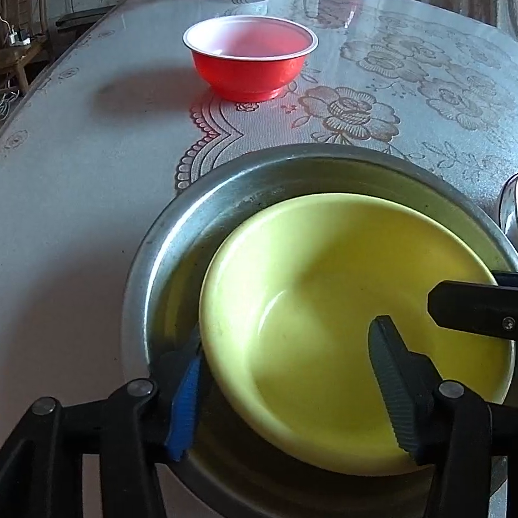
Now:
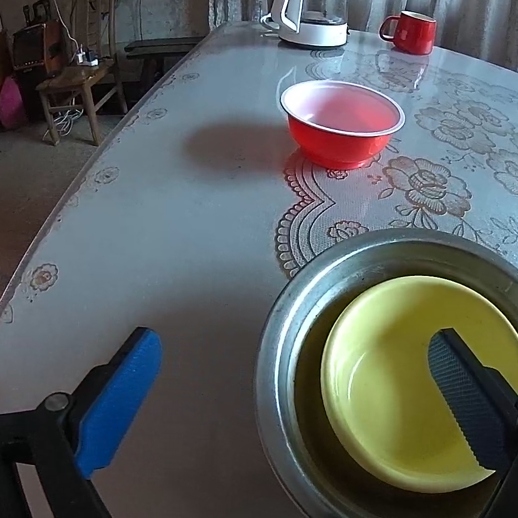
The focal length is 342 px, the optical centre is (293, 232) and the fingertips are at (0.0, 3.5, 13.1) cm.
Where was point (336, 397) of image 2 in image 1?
[226, 356]
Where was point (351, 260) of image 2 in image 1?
[240, 181]
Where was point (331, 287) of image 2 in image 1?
[219, 213]
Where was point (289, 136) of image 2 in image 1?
[196, 74]
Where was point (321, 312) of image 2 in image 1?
[208, 243]
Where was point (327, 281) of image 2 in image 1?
[213, 206]
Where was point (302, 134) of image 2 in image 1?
[207, 68]
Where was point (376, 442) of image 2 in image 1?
[295, 412]
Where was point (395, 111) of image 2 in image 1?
[307, 37]
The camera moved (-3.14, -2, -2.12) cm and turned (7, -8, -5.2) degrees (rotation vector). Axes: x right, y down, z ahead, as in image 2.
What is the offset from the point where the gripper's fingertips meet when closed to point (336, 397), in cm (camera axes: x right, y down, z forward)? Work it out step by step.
Same point in image 1: (226, 356)
Lens distortion: too large to triangulate
Depth by eye ≈ 13.7 cm
Right of the camera ≈ 1.9 cm
Down from the camera ≈ 7.3 cm
Offset = (right, down, depth) − fingertips = (1.9, 7.3, 13.7) − (0.0, 3.5, 13.1) = (1.9, 3.8, 0.6) cm
Between the fingers? no
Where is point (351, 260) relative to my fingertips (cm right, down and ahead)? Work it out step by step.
Same point in image 1: (240, 181)
Lens distortion: small
Without the rotation = (240, 181) rotated by (-7, 8, 5.2) degrees = (291, 221)
Disparity in x = 291 − 351 = -60 px
Pixels from centre = 291 − 293 = -2 px
Depth = (focal length × move right − pixels from centre × move ahead) / disparity = (342 × (-3.14) − (-2) × (-2.12)) / (-60) = (-1073.88 − 4.24) / (-60) = -1078.12 / (-60) = 18.0 cm
Right of the camera = (x − centre x) × depth / focal length = (351 − 293) × 18.0 / 342 = 3.1 cm
Down from the camera = (y − centre y) × depth / focal length = (260 − 232) × 18.0 / 342 = 1.5 cm
Offset = (right, down, depth) − fingertips = (3.1, 1.5, 18.0) − (0.0, 3.5, 13.1) = (3.1, -2.0, 4.9) cm
Between the fingers? no
